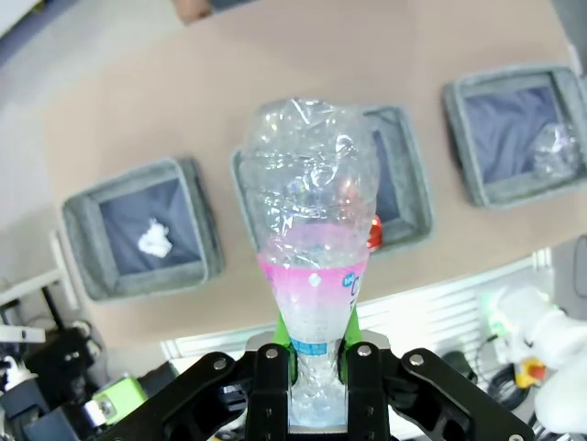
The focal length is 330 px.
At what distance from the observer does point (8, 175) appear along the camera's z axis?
5.262ft

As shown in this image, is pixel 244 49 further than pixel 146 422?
Yes

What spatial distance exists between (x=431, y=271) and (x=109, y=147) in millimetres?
675

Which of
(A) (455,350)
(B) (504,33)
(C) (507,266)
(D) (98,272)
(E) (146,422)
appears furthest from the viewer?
(A) (455,350)

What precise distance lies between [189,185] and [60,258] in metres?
1.631

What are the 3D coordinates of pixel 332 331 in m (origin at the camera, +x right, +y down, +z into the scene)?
(0.014, 0.034, 0.109)

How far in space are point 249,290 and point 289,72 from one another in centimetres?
40.5

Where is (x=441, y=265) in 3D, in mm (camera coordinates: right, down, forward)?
(275, 65, 575)

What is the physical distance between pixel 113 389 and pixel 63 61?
204.2cm

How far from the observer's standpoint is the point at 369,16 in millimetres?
510

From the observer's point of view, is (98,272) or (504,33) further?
(98,272)

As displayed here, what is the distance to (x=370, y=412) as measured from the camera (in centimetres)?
7.9

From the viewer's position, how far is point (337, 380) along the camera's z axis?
0.120m

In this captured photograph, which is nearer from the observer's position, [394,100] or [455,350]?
[394,100]

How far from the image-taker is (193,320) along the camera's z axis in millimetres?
648

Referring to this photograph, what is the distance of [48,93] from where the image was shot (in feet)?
4.864

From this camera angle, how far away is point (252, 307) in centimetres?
62.8

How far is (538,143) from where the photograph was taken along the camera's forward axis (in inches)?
19.86

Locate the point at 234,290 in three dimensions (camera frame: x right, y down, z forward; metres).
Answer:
(-0.109, 0.116, 0.626)

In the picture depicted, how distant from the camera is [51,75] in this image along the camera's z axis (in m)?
1.463

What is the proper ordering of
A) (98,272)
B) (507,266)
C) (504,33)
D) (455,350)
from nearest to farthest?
(504,33), (98,272), (507,266), (455,350)

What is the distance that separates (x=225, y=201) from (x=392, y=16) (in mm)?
460

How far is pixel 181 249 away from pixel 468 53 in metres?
0.657
